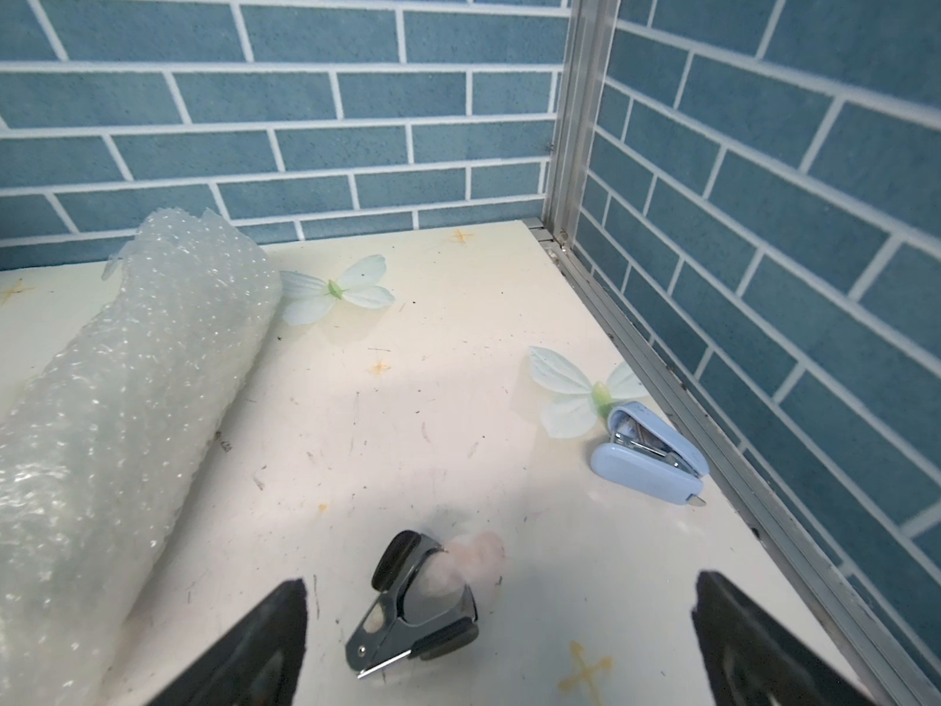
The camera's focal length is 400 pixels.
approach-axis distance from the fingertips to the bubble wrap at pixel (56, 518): 4.3 centimetres
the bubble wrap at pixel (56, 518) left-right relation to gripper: Left
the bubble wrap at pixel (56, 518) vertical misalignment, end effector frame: Down 2.4 centimetres
